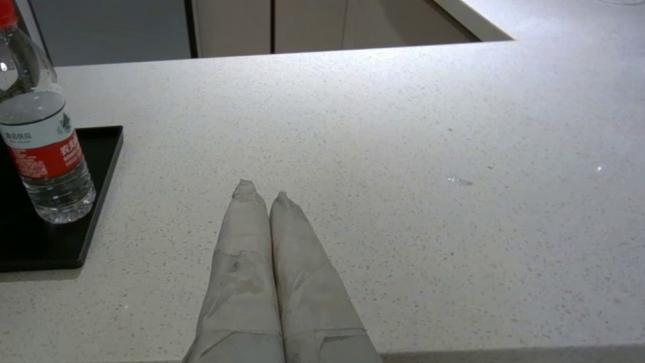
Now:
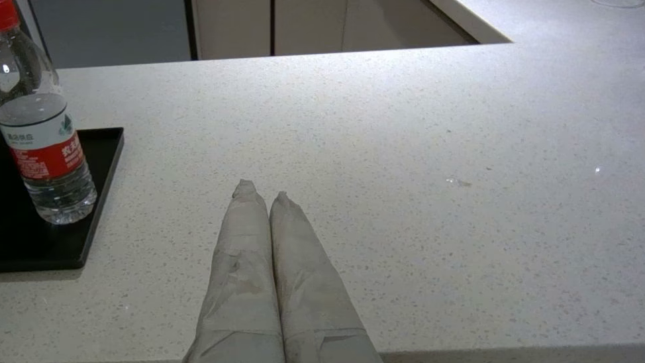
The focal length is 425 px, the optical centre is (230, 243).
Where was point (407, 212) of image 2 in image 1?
[408, 212]
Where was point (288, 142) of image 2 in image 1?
[288, 140]
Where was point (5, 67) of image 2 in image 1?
[3, 65]
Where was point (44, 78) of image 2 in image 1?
[42, 76]
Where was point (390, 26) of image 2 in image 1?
[390, 24]
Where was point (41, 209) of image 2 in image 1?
[40, 208]
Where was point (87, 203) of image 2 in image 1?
[86, 202]
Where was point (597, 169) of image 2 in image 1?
[599, 168]
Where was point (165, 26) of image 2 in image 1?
[165, 24]
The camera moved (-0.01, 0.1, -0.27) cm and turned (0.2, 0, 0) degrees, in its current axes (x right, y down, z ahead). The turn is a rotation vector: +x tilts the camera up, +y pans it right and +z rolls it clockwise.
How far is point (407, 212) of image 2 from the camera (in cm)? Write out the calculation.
Same point in image 1: (408, 212)
Lens distortion: small
Without the rotation = (408, 212) rotated by (-0.2, 0, 0) degrees = (408, 213)
Disparity in x = 408 − 407 = 1 px, too small to triangulate
Depth by eye ≈ 42.2 cm
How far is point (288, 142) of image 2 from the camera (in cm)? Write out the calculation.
Same point in image 1: (288, 140)
Lens distortion: small
Without the rotation = (288, 140) rotated by (-0.2, 0, 0) degrees = (288, 142)
Disparity in x = 288 − 288 = 0 px, too small to triangulate
Depth by eye ≈ 52.0 cm
